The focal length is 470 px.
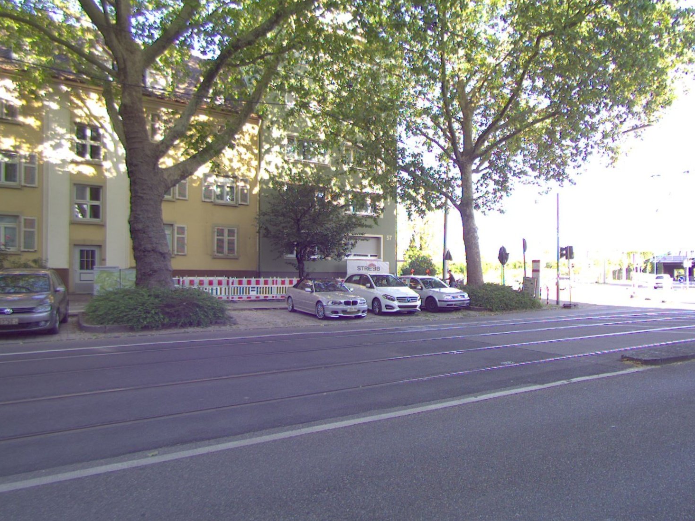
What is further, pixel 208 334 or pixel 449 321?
pixel 449 321

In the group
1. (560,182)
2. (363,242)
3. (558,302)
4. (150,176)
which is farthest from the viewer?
(363,242)

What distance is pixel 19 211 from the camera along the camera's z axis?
22.8 metres

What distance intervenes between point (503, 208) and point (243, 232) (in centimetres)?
1512

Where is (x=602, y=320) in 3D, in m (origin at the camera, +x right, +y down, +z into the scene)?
(7.59, 1.72, 13.43)

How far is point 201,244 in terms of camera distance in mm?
26840

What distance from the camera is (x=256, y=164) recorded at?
93.5 ft

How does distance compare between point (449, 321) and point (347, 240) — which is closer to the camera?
point (449, 321)

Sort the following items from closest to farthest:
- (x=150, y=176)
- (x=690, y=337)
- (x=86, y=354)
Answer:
(x=86, y=354)
(x=690, y=337)
(x=150, y=176)

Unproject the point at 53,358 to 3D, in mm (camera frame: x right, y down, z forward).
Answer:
(-4697, 1512, 7752)

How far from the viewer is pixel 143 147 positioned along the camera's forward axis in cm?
1449

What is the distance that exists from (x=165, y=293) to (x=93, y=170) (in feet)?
44.9

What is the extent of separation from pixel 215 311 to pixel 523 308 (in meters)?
12.6

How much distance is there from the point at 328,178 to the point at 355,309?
15904 mm

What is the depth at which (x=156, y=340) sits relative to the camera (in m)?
9.44

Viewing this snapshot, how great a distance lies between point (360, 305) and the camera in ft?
52.6

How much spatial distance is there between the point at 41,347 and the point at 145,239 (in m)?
6.04

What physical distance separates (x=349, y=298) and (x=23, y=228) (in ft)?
55.6

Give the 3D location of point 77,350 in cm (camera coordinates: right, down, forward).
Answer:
(-474, 153, 850)

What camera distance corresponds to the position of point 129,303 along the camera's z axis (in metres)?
13.1

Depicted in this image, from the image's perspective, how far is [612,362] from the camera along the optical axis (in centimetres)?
702

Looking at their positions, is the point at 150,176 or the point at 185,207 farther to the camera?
the point at 185,207

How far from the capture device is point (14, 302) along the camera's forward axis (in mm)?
11353
